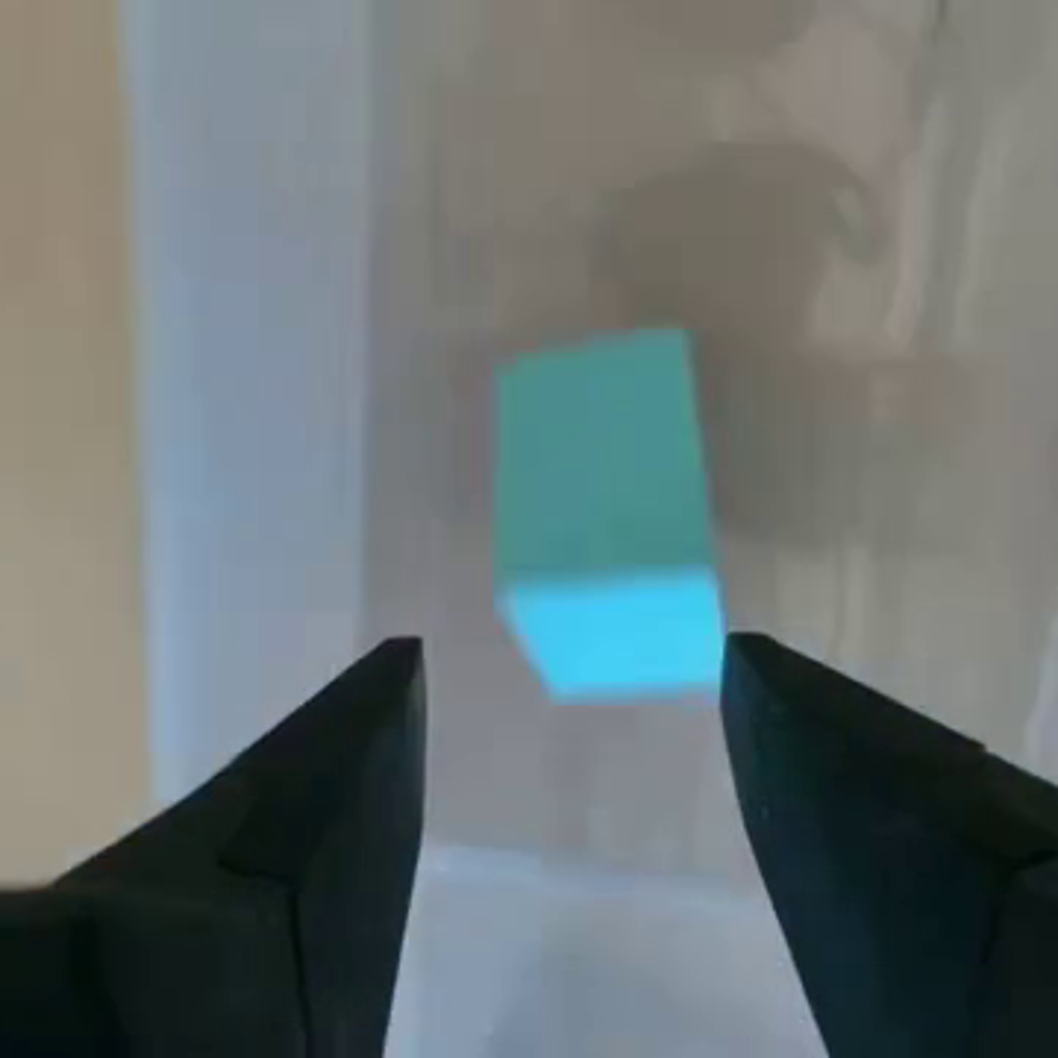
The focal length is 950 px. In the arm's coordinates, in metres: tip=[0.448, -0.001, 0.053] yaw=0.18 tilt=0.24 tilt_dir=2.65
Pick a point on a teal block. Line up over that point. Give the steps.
Teal block: pixel (603, 506)
Going straight down, the gripper lands at: (599, 630)
Error right in the image ~ 0.000 m
Error up in the image ~ 0.016 m
Image right, in the arm's axes = (cos(yaw), sin(yaw)) = (cos(0.18), sin(0.18)) = (0.984, 0.179)
Image up, in the arm's axes = (-sin(yaw), cos(yaw)) = (-0.179, 0.984)
Move = error right * image right + error up * image up = 0.000 * (0.984, 0.179) + 0.016 * (-0.179, 0.984) = (-0.003, 0.016) m
Target = tip + move = (0.448, -0.001) + (-0.003, 0.016) = (0.445, 0.015) m
Distance to move = sqrt((-0.003)**2 + 0.016**2) = 0.016 m
Lined up already (within 0.02 m)? 0.016 < 0.02, so yes
